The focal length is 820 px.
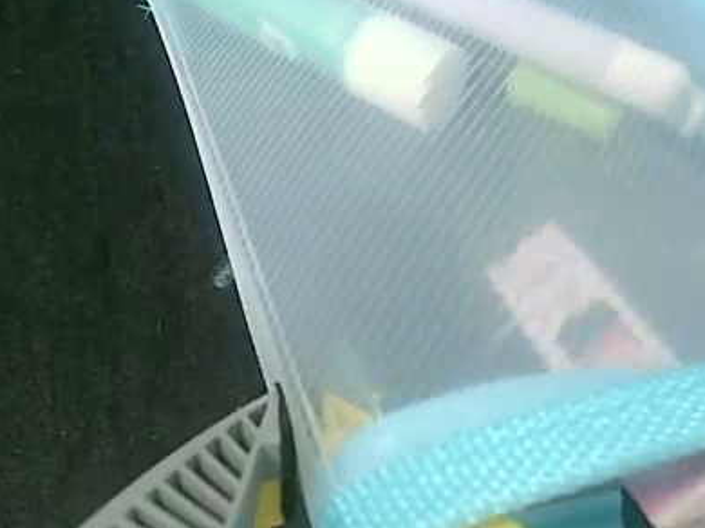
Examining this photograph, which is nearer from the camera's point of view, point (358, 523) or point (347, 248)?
point (358, 523)

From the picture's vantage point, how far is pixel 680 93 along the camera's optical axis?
0.18m

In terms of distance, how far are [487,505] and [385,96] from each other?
0.12m

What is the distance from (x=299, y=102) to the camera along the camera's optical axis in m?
0.19

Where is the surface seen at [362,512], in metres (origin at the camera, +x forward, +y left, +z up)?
(0.094, -0.001, -0.029)

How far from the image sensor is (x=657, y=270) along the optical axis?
0.17 metres

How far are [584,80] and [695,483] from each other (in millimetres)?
98

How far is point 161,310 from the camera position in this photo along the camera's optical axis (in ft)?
0.83

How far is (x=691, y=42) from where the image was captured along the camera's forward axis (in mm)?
185

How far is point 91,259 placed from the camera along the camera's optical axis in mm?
255

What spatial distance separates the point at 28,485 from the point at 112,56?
134 mm

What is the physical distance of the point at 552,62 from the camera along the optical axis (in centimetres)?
18.8

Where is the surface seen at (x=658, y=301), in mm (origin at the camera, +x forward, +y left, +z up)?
(169, -64, -8)

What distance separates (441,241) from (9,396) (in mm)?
157

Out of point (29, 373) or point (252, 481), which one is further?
point (29, 373)

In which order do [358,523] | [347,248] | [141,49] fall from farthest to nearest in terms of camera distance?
[141,49] → [347,248] → [358,523]

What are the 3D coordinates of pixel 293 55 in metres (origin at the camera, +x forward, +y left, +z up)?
(0.196, 0.014, 0.049)

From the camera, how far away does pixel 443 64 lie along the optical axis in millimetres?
189

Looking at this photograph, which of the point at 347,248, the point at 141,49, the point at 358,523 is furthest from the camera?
the point at 141,49

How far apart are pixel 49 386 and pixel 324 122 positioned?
13.1 centimetres

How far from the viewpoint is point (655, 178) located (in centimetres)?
17.8

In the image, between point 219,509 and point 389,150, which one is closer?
point 219,509

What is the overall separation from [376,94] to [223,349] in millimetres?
103
